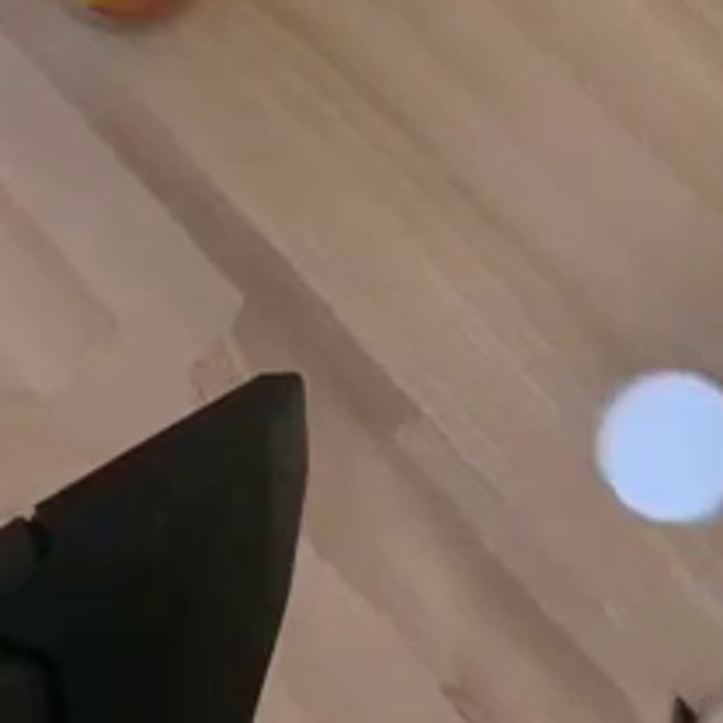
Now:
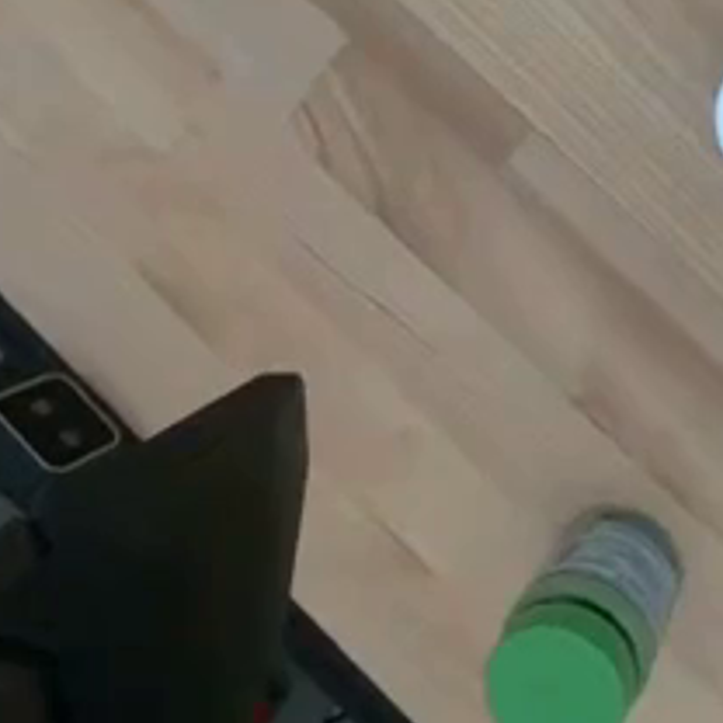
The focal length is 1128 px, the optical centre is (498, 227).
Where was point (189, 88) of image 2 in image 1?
[83, 339]
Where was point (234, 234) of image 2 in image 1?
hidden
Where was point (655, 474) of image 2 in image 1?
out of view
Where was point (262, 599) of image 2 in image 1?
on the gripper
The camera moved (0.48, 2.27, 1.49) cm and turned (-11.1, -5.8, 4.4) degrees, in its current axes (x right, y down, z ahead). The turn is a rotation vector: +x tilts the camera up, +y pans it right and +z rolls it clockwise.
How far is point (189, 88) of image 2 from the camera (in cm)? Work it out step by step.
In image 1: (83, 339)
Lens distortion: small
Corrected for the turn = (83, 339) rotated by (11.1, 5.8, -4.4) degrees = (211, 146)
Shift in y = 146 - 88 = 58 px
Pixels from centre = 146 - 227 = -81 px
Depth = (focal length * move down - pixels from centre * move ahead) / shift = (1128 * 2.27 - (-81) * 1.49) / 58 = (2560.56 - (-120.69)) / 58 = 2681.25 / 58 = 46.2 cm
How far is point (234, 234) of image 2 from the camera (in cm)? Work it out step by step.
In image 1: hidden, so can't triangulate
Depth ≈ 46.5 cm
